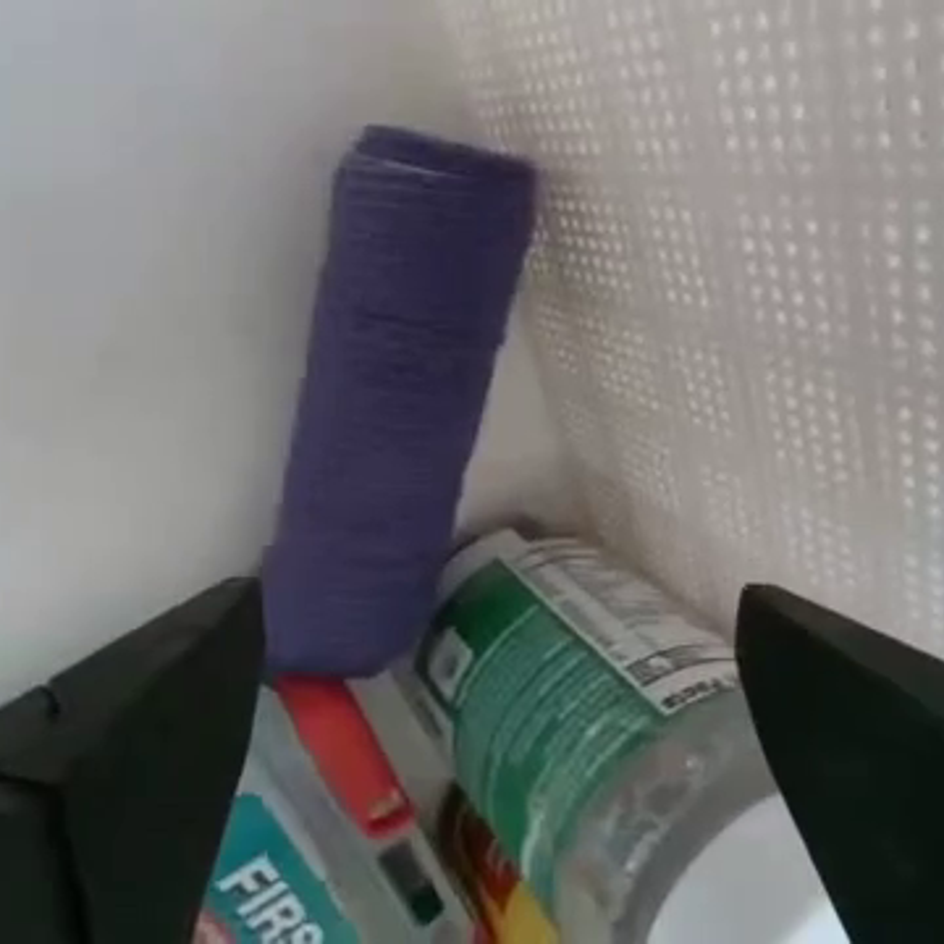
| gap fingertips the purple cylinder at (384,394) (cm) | 6.2 |
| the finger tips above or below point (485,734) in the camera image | above |
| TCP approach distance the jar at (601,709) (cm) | 4.2 |
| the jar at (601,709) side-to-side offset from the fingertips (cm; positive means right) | 2.2 |
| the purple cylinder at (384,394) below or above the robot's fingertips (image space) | above |
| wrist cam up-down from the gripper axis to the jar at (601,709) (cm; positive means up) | -4.2 |
